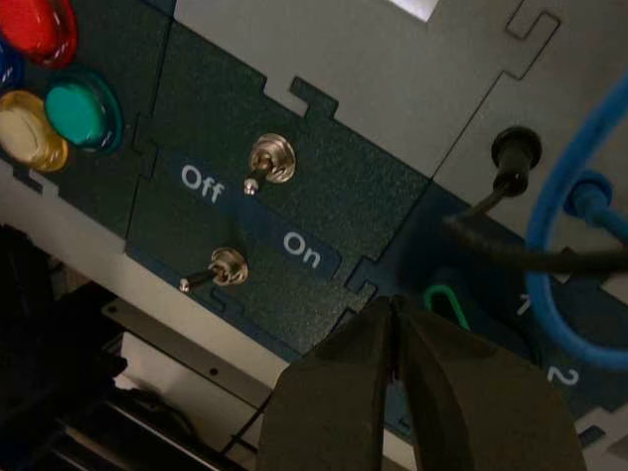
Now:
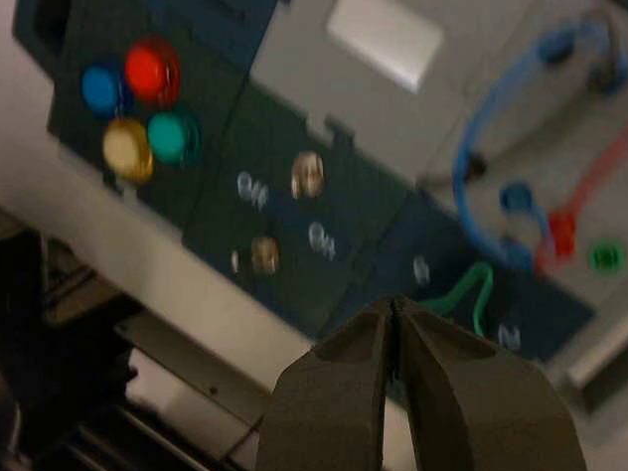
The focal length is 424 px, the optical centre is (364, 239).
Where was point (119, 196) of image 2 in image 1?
[39, 193]
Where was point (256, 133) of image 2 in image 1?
[197, 107]
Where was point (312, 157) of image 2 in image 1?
[278, 143]
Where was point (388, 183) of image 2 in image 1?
[389, 176]
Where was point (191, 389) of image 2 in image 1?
[189, 371]
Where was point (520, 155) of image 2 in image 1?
[597, 132]
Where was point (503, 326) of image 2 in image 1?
[555, 368]
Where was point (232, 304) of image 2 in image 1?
hidden
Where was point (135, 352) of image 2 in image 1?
[127, 336]
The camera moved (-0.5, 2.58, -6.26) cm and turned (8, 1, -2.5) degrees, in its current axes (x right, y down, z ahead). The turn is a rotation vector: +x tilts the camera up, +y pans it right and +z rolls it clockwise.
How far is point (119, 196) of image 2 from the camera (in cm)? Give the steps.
Match in image 1: (39, 193)
Lens distortion: small
Corrected for the turn = (39, 193) rotated by (-8, -1, 2.5) degrees = (31, 238)
Shift in x = 31 − 119 = -88 px
Pixels from centre = 31 − 364 = -333 px
Depth = (focal length × move right − pixels from centre × move ahead) / shift = (424 × (-0.5) − (-333) × (-6.26)) / (-88) = (-212 − 2084.58) / (-88) = -2296.58 / (-88) = 26.1 cm
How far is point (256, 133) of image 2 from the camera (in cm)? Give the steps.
Match in image 1: (197, 107)
Lens distortion: small
Corrected for the turn = (197, 107) rotated by (-8, -1, 2.5) degrees = (199, 162)
Shift in x = 199 − 256 = -57 px
Pixels from centre = 199 − 364 = -165 px
Depth = (focal length × move right − pixels from centre × move ahead) / shift = (424 × (-0.5) − (-165) × (-6.26)) / (-57) = (-212 − 1032.9) / (-57) = -1244.9 / (-57) = 21.8 cm
